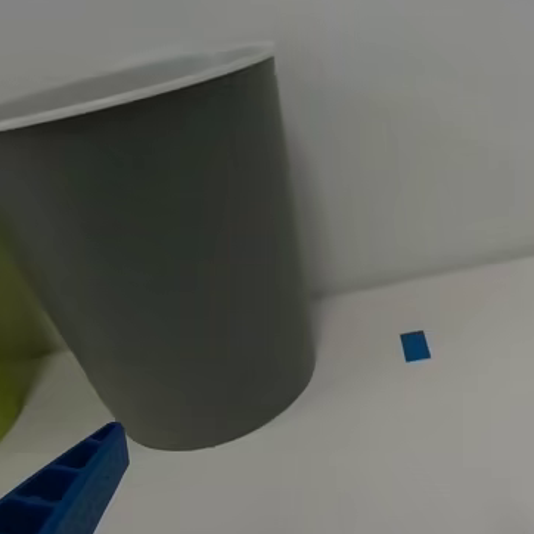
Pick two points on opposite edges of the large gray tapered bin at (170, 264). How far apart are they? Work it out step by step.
Actual span: about 28.2 cm
Edges: (121, 68), (178, 450)
Span in the image = sqrt((178 - 121)^2 + (450 - 68)^2) = 386 px
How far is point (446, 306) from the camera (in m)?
0.49
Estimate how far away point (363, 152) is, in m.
0.48
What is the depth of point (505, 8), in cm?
44.0
